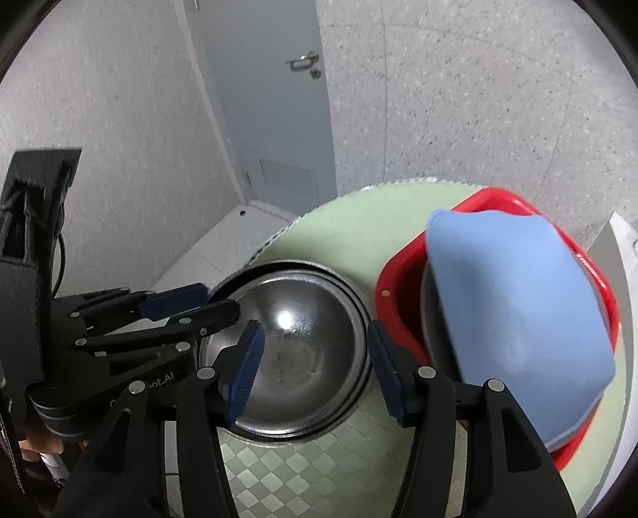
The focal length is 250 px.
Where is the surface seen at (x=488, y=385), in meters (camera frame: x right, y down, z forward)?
(0.063, 0.045, 0.064)

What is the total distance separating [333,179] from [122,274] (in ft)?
4.703

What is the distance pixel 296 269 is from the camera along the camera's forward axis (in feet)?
0.619

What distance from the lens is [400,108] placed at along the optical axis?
684 mm

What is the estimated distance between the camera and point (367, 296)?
0.232 meters

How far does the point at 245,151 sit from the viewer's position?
1467mm

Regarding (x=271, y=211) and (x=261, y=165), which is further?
(x=271, y=211)

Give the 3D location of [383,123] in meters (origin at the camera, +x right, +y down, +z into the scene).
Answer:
(0.251, -0.500, 0.764)

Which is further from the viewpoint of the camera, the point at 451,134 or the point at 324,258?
the point at 451,134

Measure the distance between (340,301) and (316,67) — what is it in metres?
1.023

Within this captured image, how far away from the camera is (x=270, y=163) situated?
1421 millimetres

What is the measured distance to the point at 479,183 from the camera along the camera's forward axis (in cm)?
68.6

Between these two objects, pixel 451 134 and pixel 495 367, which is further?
pixel 451 134

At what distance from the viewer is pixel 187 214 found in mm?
1537

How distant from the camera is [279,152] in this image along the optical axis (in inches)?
51.11

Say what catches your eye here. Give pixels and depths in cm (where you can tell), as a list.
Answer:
- steel bowl (297, 351)
- green table (351, 223): 29.6 cm
- grey door (275, 92): 98.5 cm
- red basin (399, 279): 15.6 cm
- blue bowl (514, 311)

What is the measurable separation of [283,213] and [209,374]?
1.689 metres

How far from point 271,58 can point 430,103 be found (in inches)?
29.29
